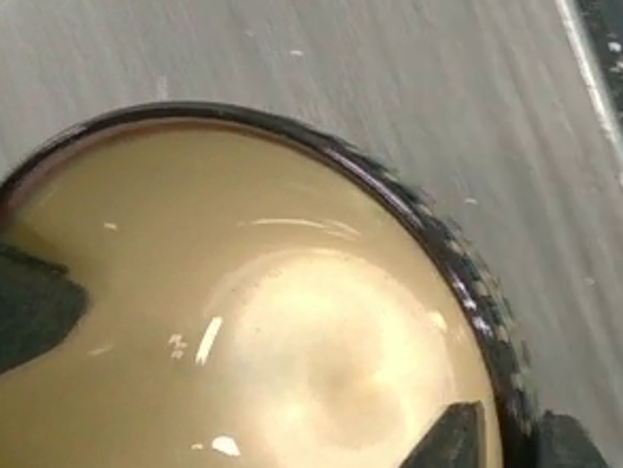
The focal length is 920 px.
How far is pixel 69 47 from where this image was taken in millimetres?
444

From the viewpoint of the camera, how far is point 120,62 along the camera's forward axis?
16.81 inches

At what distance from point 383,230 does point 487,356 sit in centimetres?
3.6

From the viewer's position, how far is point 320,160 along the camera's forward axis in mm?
149

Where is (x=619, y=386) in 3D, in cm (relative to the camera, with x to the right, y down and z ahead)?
(10.7, 5.3, 30.5)

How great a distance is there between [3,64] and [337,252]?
338 millimetres

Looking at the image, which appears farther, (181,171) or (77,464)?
(77,464)

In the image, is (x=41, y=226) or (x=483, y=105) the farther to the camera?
(x=483, y=105)

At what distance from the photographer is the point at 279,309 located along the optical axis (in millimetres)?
189

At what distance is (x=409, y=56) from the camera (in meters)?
0.343

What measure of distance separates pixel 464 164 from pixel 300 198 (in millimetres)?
177

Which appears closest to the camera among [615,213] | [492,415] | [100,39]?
[492,415]

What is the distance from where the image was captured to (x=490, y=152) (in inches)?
12.86

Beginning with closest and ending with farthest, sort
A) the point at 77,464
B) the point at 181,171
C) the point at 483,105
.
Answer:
the point at 181,171, the point at 77,464, the point at 483,105

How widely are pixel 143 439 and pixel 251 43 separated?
0.225 m

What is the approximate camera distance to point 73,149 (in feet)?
0.531

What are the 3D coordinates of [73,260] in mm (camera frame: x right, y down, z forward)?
(-42, 5, 179)

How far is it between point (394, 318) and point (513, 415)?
0.046 meters

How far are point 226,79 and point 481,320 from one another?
27.8 centimetres

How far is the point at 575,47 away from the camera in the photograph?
0.304 m

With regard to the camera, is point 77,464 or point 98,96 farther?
point 98,96

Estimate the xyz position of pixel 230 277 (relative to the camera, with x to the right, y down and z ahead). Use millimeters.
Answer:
(-15, 9, 187)

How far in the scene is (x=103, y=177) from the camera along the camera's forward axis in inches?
6.59
